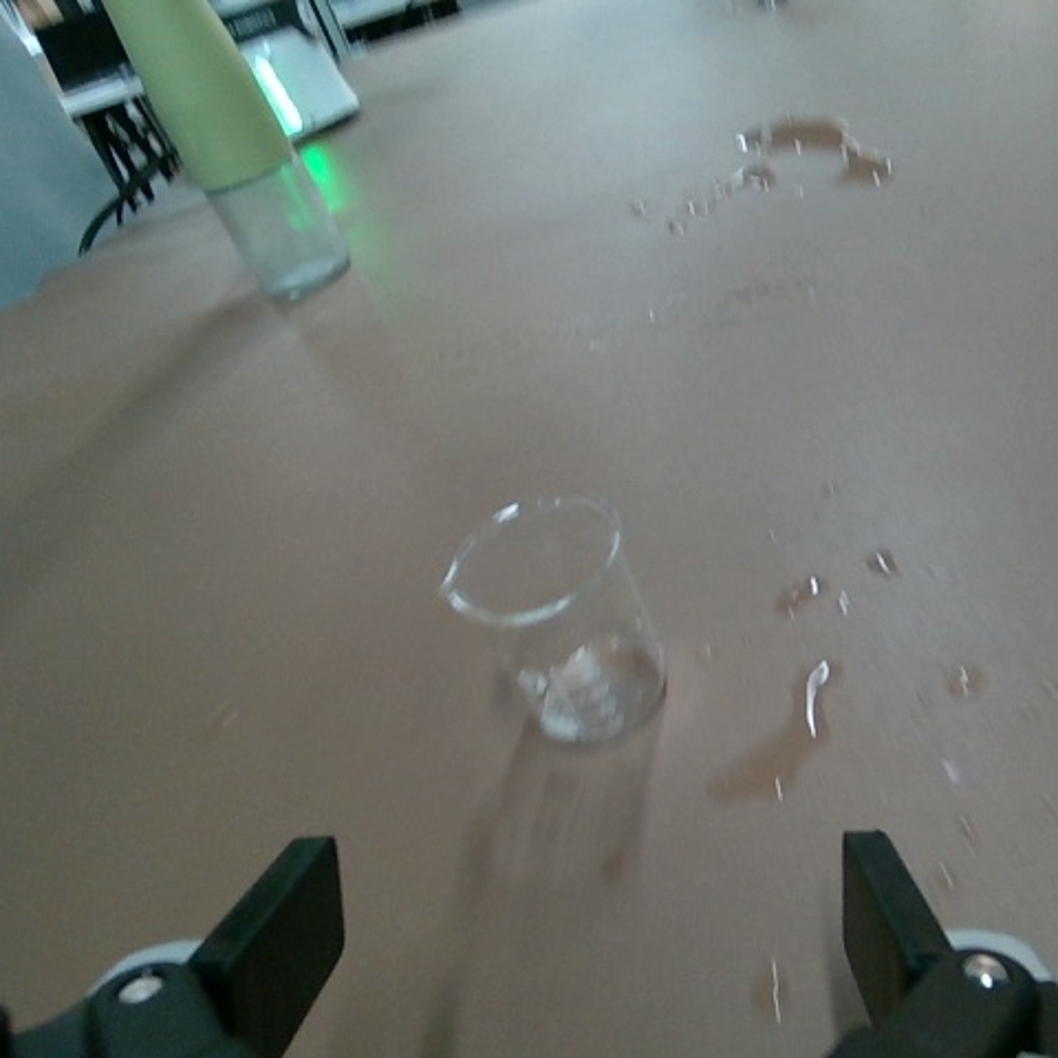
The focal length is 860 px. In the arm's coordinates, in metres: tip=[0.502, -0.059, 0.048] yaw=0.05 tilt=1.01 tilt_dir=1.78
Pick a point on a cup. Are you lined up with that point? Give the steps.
Cup: at (560, 655)
Going straight down, the gripper lands at: (675, 982)
Gap right in the image ≈ -0.020 m
Gap up in the image ≈ 0.076 m
Image right, in the arm's axes = (cos(yaw), sin(yaw)) = (cos(0.05), sin(0.05)) = (0.999, 0.050)
Image up, in the arm's axes = (-sin(yaw), cos(yaw)) = (-0.050, 0.999)
Move = gap right × image right + gap up × image up = -0.020 × (0.999, 0.050) + 0.076 × (-0.050, 0.999) = (-0.024, 0.075) m
Target = tip + move = (0.502, -0.059) + (-0.024, 0.075) = (0.478, 0.016) m
Length of the move = √((-0.024)² + 0.075²) = 0.079 m
Lined up (within 0.02 m)? 0.079 ≥ 0.02, so no
